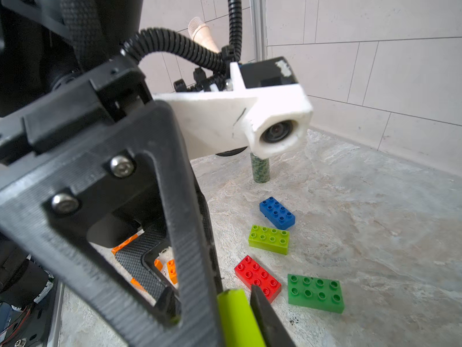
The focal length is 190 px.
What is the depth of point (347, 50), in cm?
43.1
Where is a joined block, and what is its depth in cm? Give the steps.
Location: (269, 239)
Opposite edges: (249, 234), (288, 243)
Span in pixels = √((288 - 249)² + (243 - 234)²) = 40 px
Actual span ≈ 6.6 cm
Depth = focal length · actual span / span in pixels = 190 · 6.6 / 40 = 31.4 cm
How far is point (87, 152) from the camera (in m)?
0.063
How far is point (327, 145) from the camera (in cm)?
52.9
